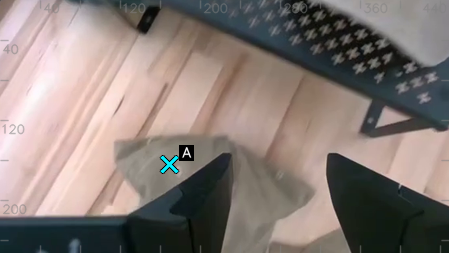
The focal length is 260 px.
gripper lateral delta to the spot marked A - 9.6 cm left.
